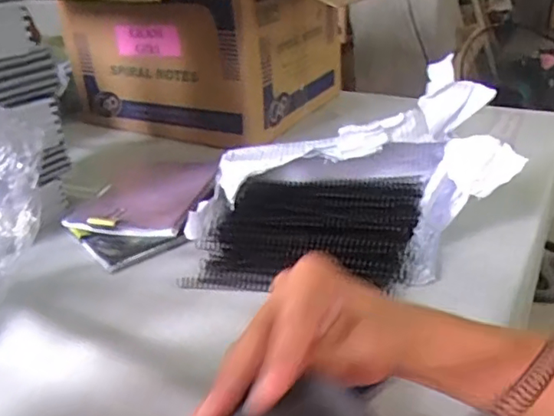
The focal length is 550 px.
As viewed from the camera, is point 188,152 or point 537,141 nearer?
point 537,141

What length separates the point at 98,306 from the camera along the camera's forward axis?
1.879 ft

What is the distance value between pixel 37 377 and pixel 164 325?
117 millimetres

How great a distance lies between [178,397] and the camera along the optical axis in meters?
0.457

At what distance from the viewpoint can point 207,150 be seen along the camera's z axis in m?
0.926

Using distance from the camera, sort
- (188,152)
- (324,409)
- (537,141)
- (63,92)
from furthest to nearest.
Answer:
(63,92) → (188,152) → (537,141) → (324,409)

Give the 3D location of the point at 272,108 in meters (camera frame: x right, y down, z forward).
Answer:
(-0.007, -0.165, 0.916)

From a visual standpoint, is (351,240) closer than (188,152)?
Yes

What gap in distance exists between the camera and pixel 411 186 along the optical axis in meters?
0.661

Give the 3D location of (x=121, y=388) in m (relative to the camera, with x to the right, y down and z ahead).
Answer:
(-0.132, 0.153, 0.474)

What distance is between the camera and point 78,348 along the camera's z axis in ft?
1.703

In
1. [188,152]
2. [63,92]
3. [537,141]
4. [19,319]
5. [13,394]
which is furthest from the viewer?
[63,92]

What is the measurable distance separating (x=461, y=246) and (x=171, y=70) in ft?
1.809

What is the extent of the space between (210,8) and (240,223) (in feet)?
1.181

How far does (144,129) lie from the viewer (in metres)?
0.992

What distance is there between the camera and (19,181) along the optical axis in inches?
22.62

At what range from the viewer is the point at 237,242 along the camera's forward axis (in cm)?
62.2

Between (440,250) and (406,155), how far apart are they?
0.381ft

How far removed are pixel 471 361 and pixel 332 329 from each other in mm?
104

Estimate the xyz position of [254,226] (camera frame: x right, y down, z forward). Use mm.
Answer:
(-25, 21, 629)

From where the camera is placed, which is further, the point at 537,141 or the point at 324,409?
the point at 537,141

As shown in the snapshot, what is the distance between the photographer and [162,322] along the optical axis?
0.550m

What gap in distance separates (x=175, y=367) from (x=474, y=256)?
34.2 cm
